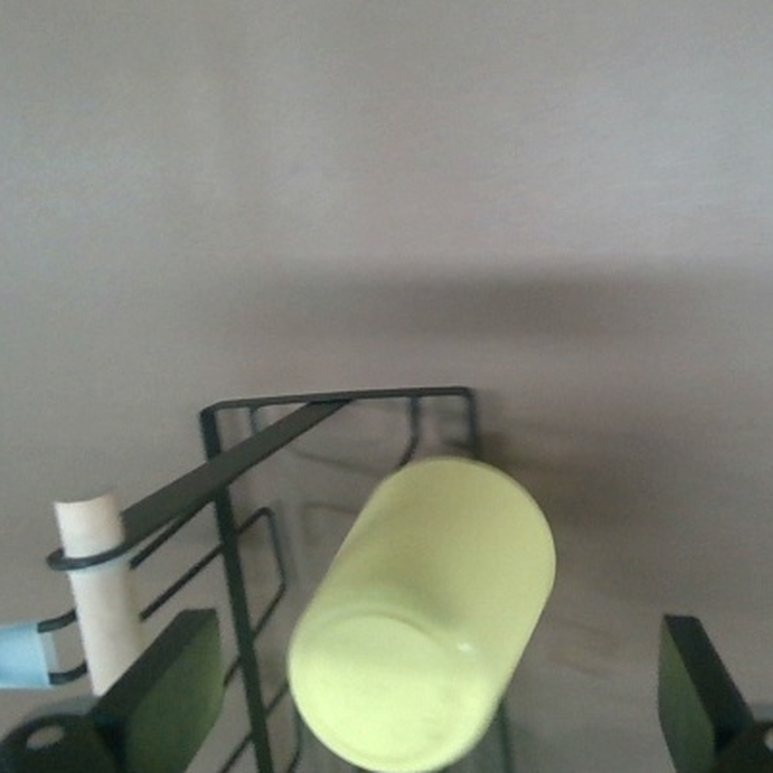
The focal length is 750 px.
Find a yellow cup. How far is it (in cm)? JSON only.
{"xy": [432, 704], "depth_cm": 19.7}
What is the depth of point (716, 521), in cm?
33.1
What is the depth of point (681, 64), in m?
0.30
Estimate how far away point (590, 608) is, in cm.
34.7
